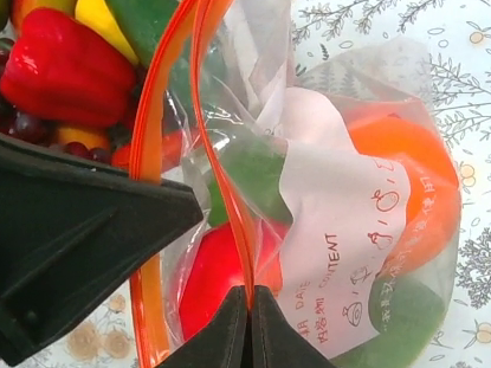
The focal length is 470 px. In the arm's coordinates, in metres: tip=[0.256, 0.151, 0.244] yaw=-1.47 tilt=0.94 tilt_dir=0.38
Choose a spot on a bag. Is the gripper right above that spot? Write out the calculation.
Bag: at (321, 174)
Spot straight below the gripper: (359, 267)
Offset right in the image ≈ 0.014 m, ignoring height (the point only appears left of the landing spot because of the viewpoint)
Offset up in the image ≈ 0.046 m
Image right, in the arm's axes = (cos(yaw), sin(yaw)) = (cos(-1.47), sin(-1.47)) = (0.101, -0.995)
Image up, in the arm's axes = (-sin(yaw), cos(yaw)) = (0.995, 0.101)
Move = offset right × image right + offset up × image up = 0.014 × (0.101, -0.995) + 0.046 × (0.995, 0.101) = (0.047, -0.009) m
New position = tip + move = (0.256, 0.151) + (0.047, -0.009) = (0.303, 0.142) m
Distance to move = √(0.047² + (-0.009)²) = 0.048 m
Lined up (within 0.02 m)? 0.048 ≥ 0.02, so no
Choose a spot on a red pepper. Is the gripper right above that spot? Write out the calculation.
Red pepper: at (66, 76)
Spot straight below the gripper: (359, 267)
Offset right in the image ≈ -0.187 m
Offset up in the image ≈ 0.138 m
Image right, in the arm's axes = (cos(yaw), sin(yaw)) = (cos(-1.47), sin(-1.47)) = (0.101, -0.995)
Image up, in the arm's axes = (-sin(yaw), cos(yaw)) = (0.995, 0.101)
Move = offset right × image right + offset up × image up = -0.187 × (0.101, -0.995) + 0.138 × (0.995, 0.101) = (0.118, 0.200) m
New position = tip + move = (0.256, 0.151) + (0.118, 0.200) = (0.374, 0.351) m
Distance to move = √(0.118² + 0.200²) = 0.232 m
Lined up (within 0.02 m)? 0.232 ≥ 0.02, so no
